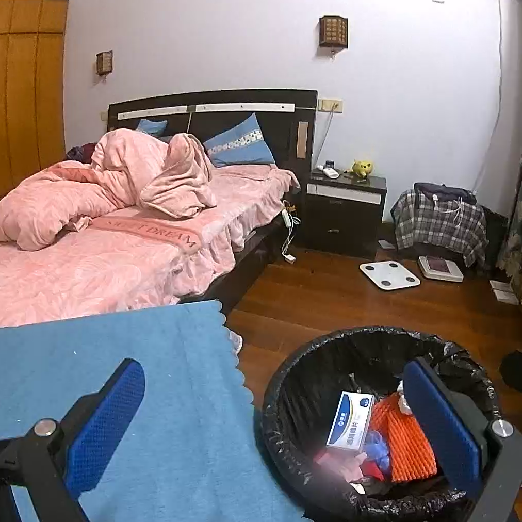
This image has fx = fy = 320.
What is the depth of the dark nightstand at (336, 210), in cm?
197.8
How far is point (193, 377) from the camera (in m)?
0.439
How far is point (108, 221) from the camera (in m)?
1.141
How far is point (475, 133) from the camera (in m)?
1.674
